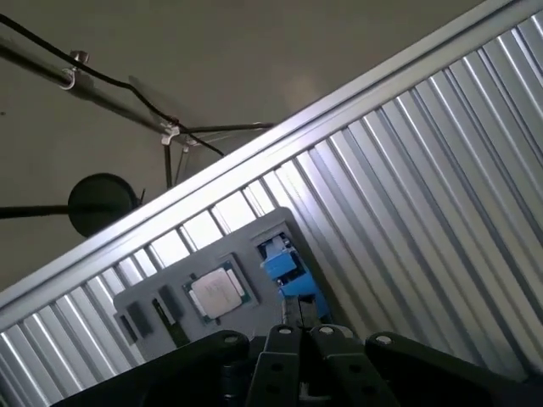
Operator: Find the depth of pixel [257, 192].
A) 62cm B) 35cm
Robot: B
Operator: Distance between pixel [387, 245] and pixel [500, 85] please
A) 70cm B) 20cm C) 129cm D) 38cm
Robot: B
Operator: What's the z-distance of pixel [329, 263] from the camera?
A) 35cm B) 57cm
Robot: A
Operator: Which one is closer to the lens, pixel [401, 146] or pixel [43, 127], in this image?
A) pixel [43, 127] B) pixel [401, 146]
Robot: B
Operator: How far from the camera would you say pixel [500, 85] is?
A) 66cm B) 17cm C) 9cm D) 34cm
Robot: D
